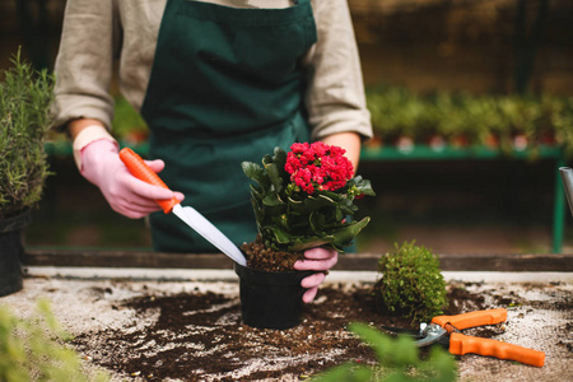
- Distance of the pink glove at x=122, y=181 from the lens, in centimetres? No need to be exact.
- 115 cm
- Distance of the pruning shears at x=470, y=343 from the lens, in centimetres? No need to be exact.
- 99 cm
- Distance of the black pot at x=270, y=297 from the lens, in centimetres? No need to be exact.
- 107 cm
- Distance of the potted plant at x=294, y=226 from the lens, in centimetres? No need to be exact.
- 105 cm
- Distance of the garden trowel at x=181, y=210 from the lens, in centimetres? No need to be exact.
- 111 cm
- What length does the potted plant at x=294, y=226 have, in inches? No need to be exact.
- 10 in
